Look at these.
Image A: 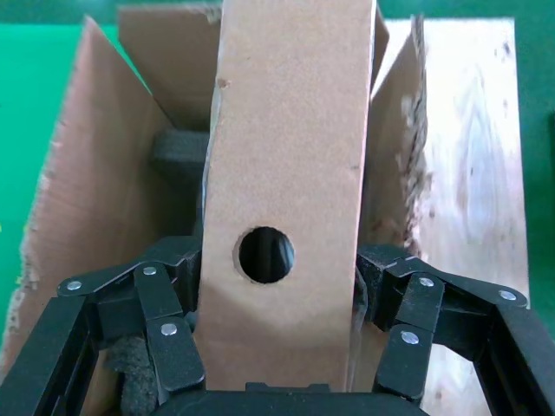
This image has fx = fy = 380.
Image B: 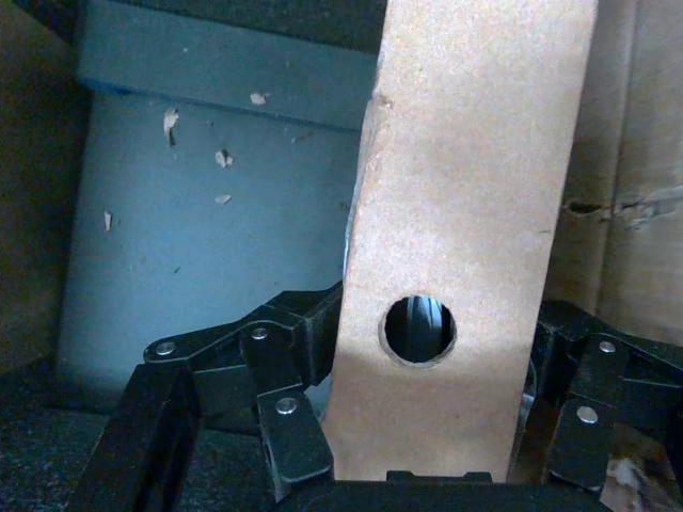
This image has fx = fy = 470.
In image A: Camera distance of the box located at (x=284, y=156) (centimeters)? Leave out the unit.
11.9
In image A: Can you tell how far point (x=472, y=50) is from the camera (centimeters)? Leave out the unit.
52.4
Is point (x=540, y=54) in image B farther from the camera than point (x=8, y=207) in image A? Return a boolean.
False
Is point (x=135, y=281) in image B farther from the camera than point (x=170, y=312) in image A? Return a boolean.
True
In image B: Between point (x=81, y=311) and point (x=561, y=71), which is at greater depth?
point (x=81, y=311)
